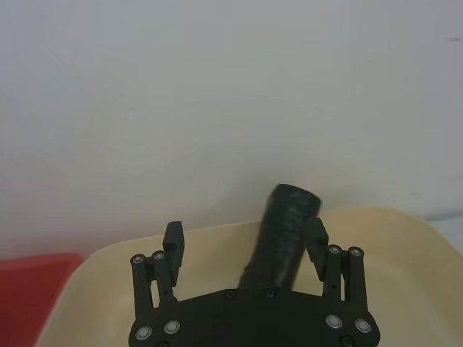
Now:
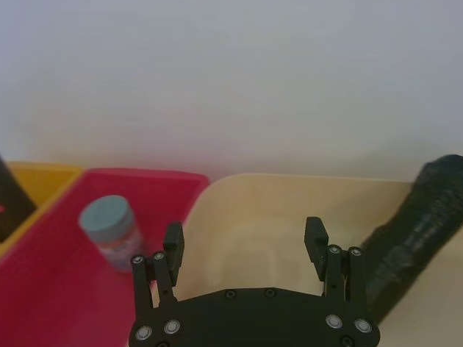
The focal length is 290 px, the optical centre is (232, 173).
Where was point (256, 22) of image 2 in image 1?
[99, 90]
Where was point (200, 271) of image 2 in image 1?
out of view
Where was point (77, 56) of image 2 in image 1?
out of view
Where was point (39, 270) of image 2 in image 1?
out of view
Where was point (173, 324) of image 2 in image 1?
on the gripper
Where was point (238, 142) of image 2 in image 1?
[111, 207]
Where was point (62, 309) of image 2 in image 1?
out of view
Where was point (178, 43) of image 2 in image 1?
[16, 114]
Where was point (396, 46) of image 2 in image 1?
[237, 102]
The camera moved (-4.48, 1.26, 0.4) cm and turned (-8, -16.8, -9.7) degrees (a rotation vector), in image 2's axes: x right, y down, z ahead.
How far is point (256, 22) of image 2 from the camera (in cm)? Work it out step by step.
Match in image 1: (99, 90)
Lens distortion: small
With the camera's turn undone = (99, 90) rotated by (8, 16.8, 9.7) degrees = (206, 39)
Shift in x = 206 - 256 = -50 px
Pixels from centre = 206 - 232 = -26 px
Depth = (focal length × move right - pixels from centre × move ahead) / shift = (290 × (-4.48) - (-26) × 0.4) / (-50) = (-1299.2 - (-10.4)) / (-50) = -1288.8 / (-50) = 25.8 cm
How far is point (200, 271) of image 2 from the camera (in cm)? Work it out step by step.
Match in image 1: out of view, so can't triangulate
Depth by eye ≈ 29.9 cm
